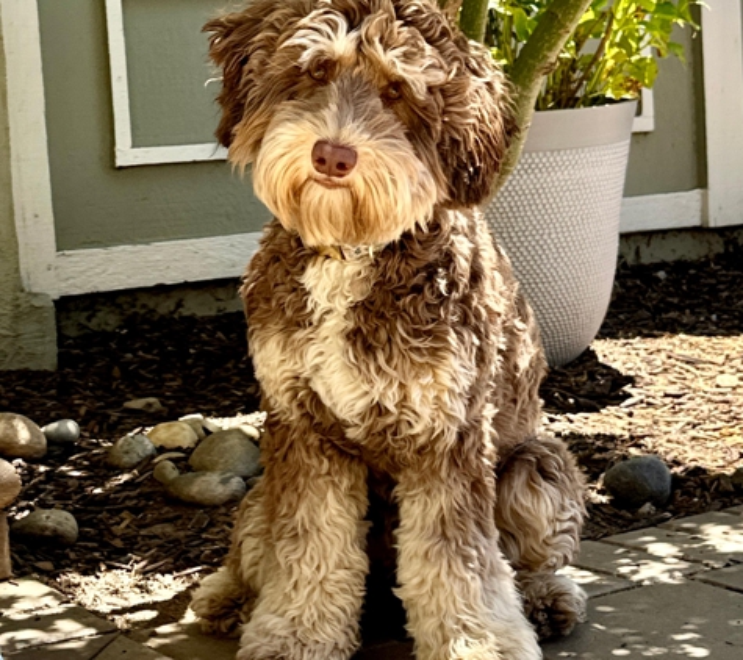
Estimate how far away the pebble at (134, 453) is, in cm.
531.2
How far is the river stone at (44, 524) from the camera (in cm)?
460.9
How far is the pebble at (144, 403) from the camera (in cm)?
596.9
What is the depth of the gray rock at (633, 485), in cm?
498.8
